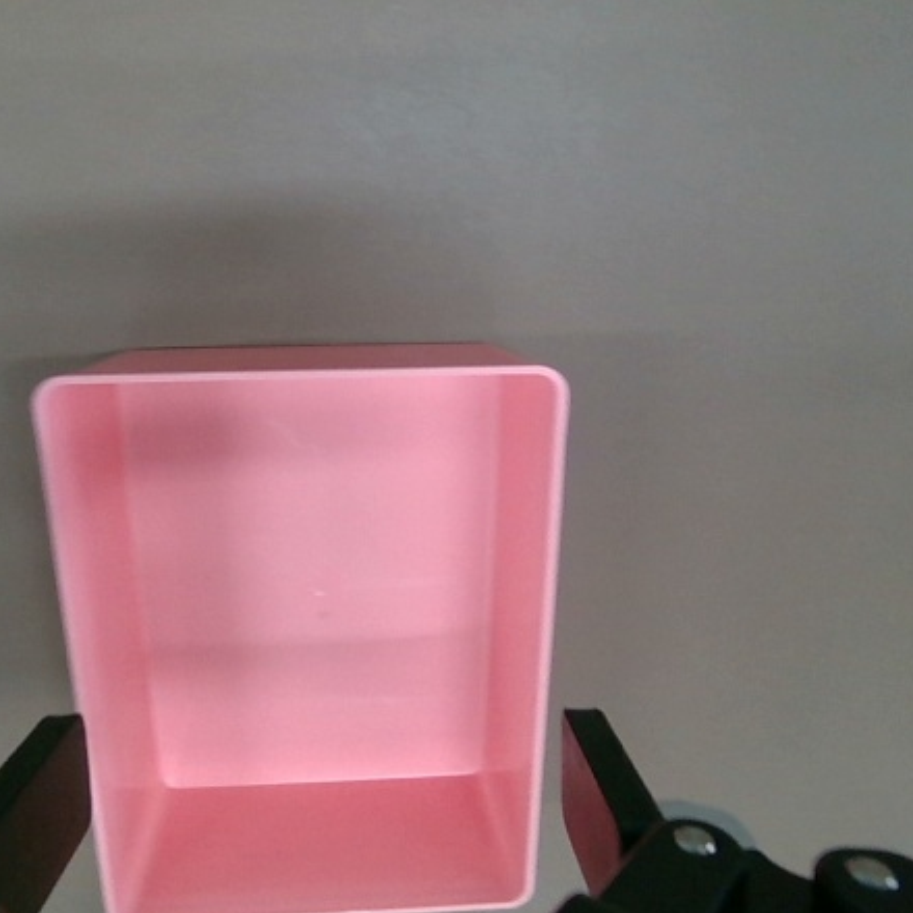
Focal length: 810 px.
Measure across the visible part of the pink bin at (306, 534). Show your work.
Actual size ≈ 24.3 cm
Opposite edges: (67, 639), (550, 626)
Size in pixels = sqrt((550 - 67)^2 + (639 - 626)^2) = 483 px
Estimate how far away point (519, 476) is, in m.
0.439
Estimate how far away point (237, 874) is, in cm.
47.9
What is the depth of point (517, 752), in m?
0.460
